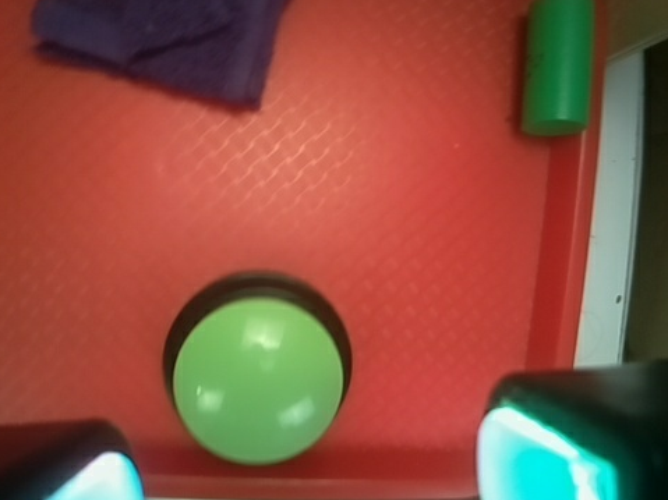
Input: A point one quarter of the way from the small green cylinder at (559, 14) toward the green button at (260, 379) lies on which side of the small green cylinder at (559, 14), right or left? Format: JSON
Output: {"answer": "left"}
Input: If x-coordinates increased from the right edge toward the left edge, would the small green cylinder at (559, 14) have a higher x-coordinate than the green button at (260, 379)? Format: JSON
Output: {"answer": "no"}
